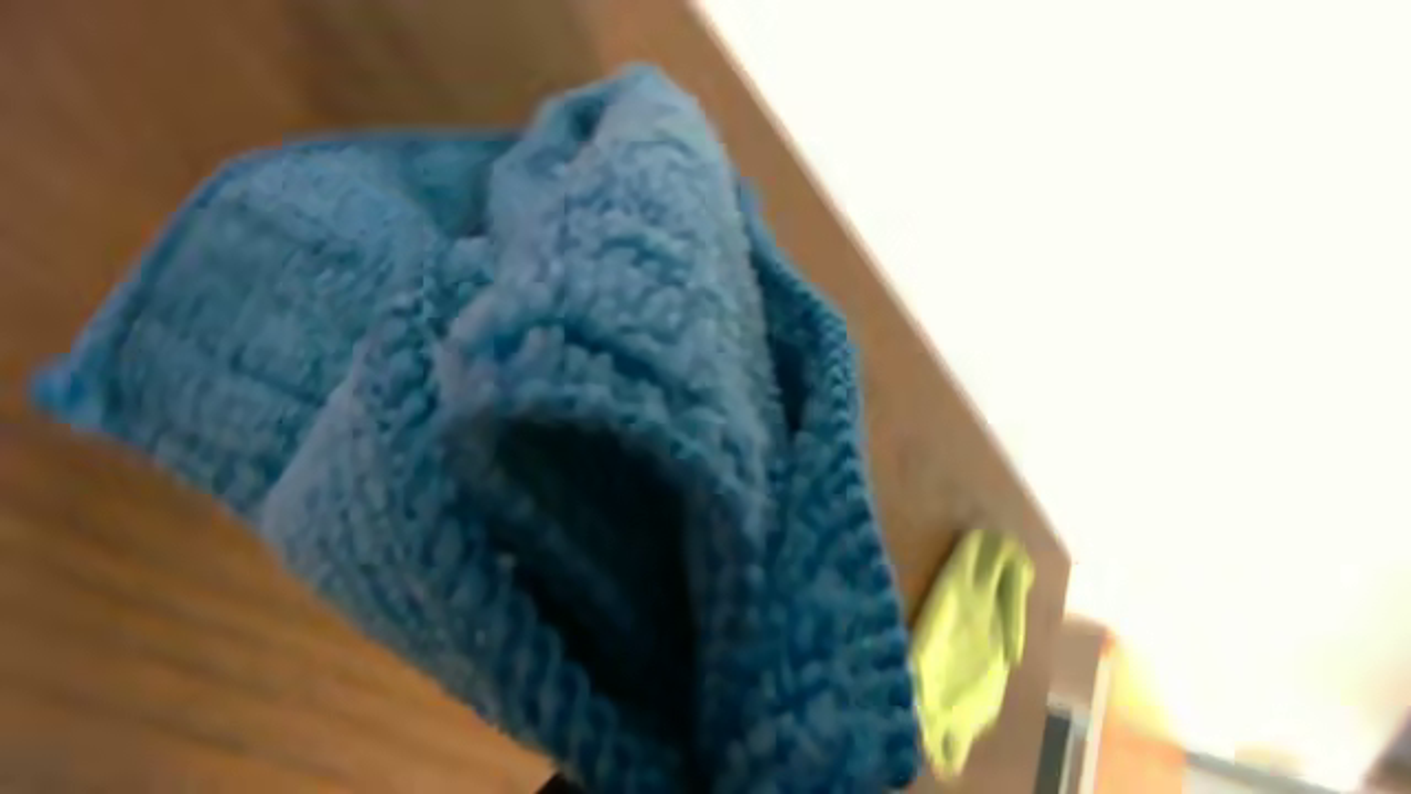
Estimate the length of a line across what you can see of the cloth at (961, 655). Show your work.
True size ≈ 18.1 cm
Edges: (926, 747), (1008, 538)
Size in pixels = sqrt((1008 - 926)^2 + (747 - 538)^2) = 225 px
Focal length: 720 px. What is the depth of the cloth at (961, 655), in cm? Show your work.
Depth = focal length * true size / size in pixels = 720 * 18.1 / 225 = 57.9 cm
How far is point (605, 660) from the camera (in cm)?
7.4
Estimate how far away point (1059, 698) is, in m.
1.116
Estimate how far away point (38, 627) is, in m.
0.163
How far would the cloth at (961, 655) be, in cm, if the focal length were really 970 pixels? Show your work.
Depth = focal length * true size / size in pixels = 970 * 18.1 / 225 = 78.0 cm
